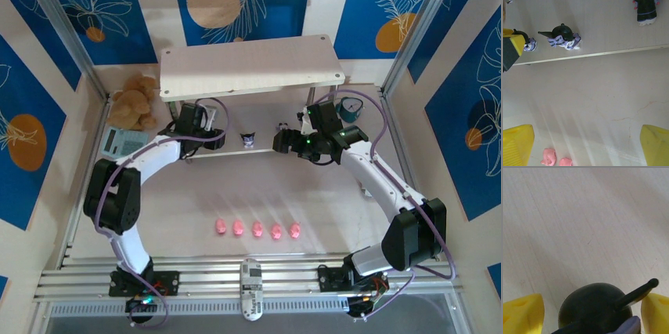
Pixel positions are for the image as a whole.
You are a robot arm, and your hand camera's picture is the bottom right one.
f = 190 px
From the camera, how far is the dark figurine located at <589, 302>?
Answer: roughly 84 mm
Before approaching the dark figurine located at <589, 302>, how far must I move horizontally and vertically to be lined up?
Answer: left: 2 mm, up: 8 mm
